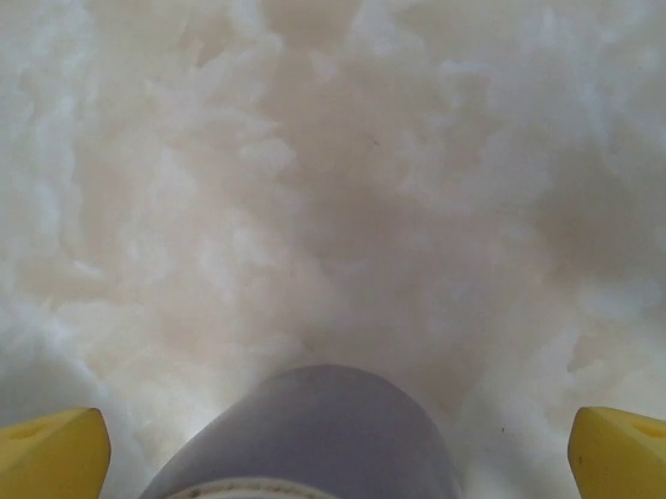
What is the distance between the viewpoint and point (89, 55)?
194mm

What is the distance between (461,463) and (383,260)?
7.5 cm

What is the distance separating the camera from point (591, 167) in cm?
16.2

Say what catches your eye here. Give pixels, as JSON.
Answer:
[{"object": "purple mug", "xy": [312, 448]}]

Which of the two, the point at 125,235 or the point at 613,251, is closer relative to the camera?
the point at 613,251

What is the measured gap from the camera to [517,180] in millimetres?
165

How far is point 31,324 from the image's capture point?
0.189m

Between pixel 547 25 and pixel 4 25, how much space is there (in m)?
0.220

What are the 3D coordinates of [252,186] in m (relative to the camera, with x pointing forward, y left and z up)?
(0.179, 0.030, 0.024)

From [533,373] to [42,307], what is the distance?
0.618 feet

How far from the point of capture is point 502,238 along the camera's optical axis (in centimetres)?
16.4

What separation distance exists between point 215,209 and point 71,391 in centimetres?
9.2

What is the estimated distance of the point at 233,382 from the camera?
175mm

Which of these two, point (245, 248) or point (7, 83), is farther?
point (7, 83)

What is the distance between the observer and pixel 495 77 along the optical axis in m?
0.169

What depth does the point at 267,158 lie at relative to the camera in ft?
0.588

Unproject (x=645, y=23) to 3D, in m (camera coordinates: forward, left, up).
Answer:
(0.162, -0.109, 0.079)
